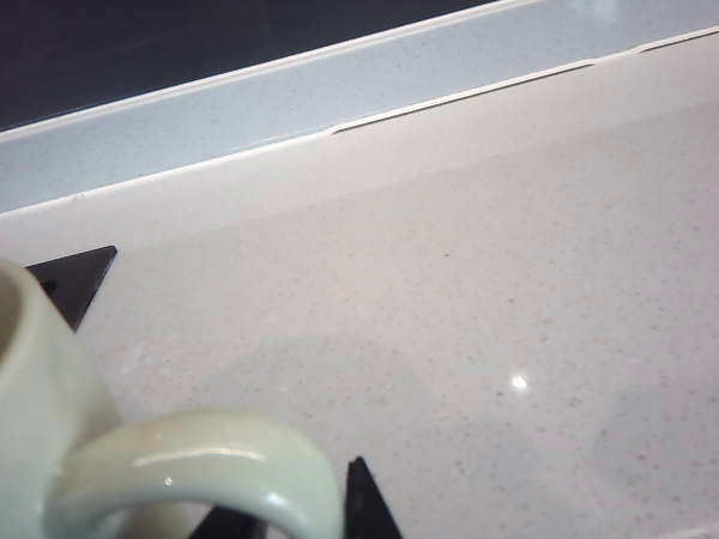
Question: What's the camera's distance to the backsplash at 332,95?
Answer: 37.9 cm

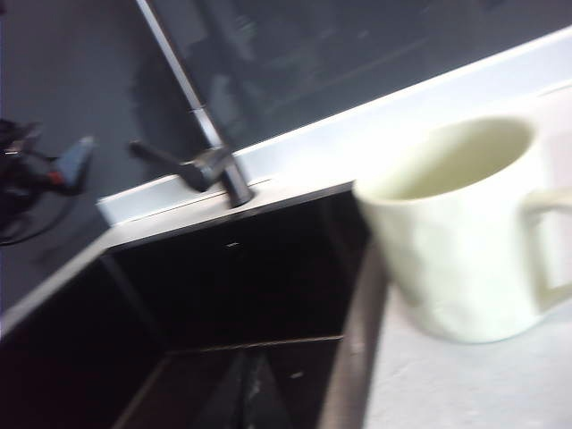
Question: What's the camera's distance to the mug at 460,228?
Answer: 17.6 cm

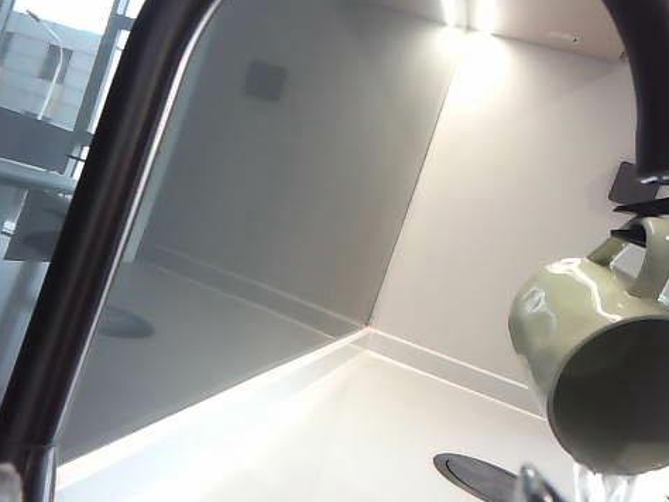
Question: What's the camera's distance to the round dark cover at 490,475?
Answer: 83.3 cm

